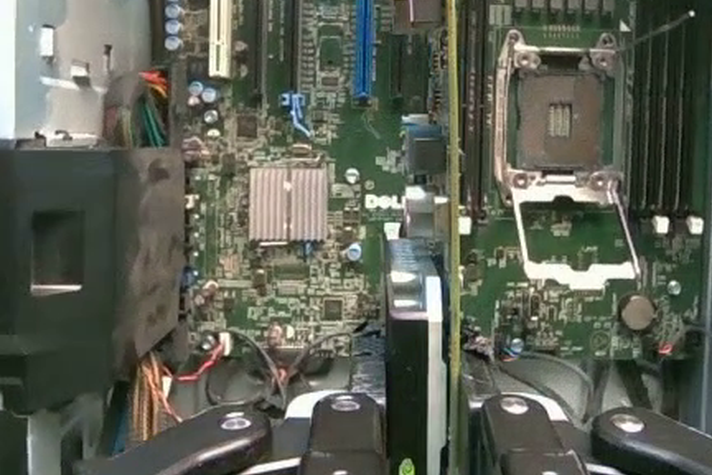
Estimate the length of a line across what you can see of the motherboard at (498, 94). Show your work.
Actual size ≈ 30.7 cm
Edges: (180, 94), (704, 94)
Apparent size = 704 − 180 = 524 px
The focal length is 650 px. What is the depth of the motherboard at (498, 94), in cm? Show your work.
Distance from the camera = focal length × actual size / apparent size = 650 × 30.7 / 524 = 38.1 cm
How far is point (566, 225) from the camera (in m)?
0.387
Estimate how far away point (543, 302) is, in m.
0.387
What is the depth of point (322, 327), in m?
0.383
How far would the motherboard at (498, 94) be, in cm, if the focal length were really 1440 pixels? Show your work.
Distance from the camera = focal length × actual size / apparent size = 1440 × 30.7 / 524 = 84.4 cm
